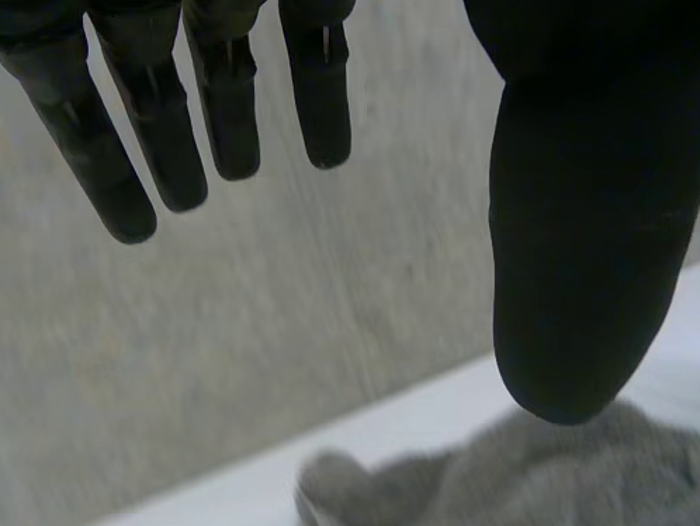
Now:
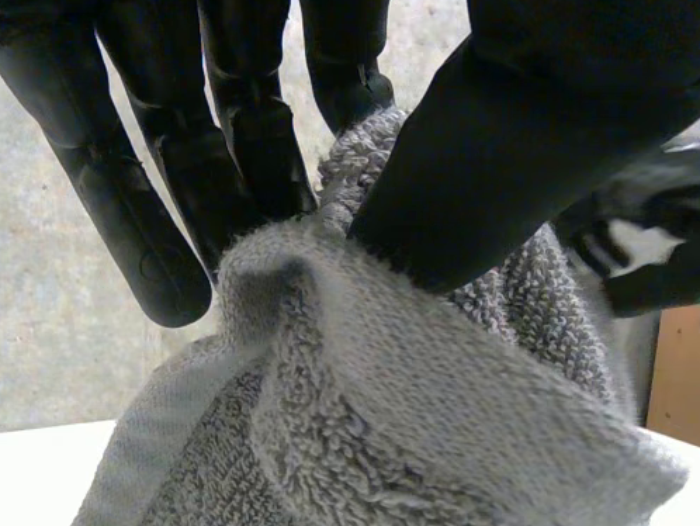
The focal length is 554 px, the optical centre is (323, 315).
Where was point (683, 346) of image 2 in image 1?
out of view
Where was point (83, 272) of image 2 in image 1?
[254, 276]
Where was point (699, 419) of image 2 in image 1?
out of view
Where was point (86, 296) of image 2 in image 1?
[266, 300]
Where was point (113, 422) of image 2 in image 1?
[336, 424]
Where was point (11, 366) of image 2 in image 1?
[220, 396]
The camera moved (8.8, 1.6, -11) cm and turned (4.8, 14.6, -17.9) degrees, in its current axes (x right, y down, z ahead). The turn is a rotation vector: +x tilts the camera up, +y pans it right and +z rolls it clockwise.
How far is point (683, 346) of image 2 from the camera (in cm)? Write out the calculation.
Same point in image 1: out of view, so can't triangulate
Depth by eye ~ 126.1 cm
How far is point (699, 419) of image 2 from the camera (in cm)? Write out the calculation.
Same point in image 1: out of view, so can't triangulate
Depth by eye ~ 124.2 cm
